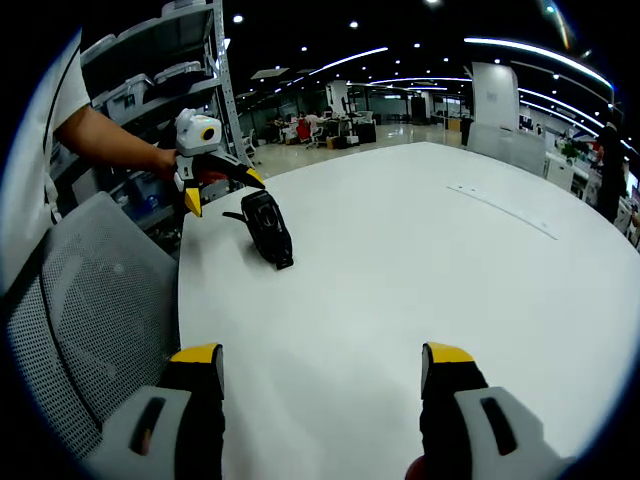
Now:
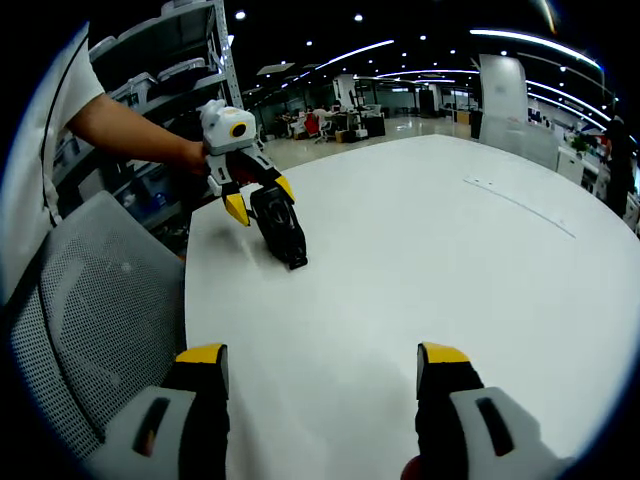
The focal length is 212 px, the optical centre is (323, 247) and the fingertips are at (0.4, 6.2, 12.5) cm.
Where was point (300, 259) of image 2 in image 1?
[286, 259]
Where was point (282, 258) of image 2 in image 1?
[270, 259]
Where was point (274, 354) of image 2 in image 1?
[264, 351]
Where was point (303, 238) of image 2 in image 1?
[290, 240]
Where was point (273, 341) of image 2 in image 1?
[263, 338]
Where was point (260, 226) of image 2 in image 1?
[250, 229]
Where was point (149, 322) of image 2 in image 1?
[145, 319]
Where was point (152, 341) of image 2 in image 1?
[148, 338]
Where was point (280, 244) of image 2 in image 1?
[268, 246]
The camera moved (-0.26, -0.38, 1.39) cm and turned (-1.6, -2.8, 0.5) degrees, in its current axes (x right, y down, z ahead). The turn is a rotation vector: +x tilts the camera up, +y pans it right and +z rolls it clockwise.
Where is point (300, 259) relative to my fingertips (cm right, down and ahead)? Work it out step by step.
Match in image 1: (286, 259)
Lens distortion: small
With the camera's turn undone = (286, 259) rotated by (1.6, 2.8, -0.5) degrees = (297, 253)
Parallax in y = 253 − 259 = -6 px, too small to triangulate
Depth ≈ 25.6 cm
Right of the camera = (x − centre x) × depth / focal length = (300 − 323) × 25.6 / 212 = -2.8 cm
Down from the camera = (y − centre y) × depth / focal length = (259 − 247) × 25.6 / 212 = 1.4 cm
From the fingertips = (right, down, depth) − fingertips = (-2.8, 1.4, 25.6) − (0.4, 6.2, 12.5) = (-3.2, -4.8, 13.1) cm
Is that point where the fingertips would close? no
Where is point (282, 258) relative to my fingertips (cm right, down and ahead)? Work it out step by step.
Match in image 1: (270, 259)
Lens distortion: small
With the camera's turn undone = (270, 259) rotated by (1.6, 2.8, -0.5) degrees = (281, 253)
Parallax in y = 253 − 258 = -5 px, too small to triangulate
Depth ≈ 26.7 cm
Right of the camera = (x − centre x) × depth / focal length = (282 − 323) × 26.7 / 212 = -5.2 cm
Down from the camera = (y − centre y) × depth / focal length = (258 − 247) × 26.7 / 212 = 1.4 cm
From the fingertips = (right, down, depth) − fingertips = (-5.2, 1.4, 26.7) − (0.4, 6.2, 12.5) = (-5.6, -4.8, 14.2) cm
Is that point where the fingertips would close? no
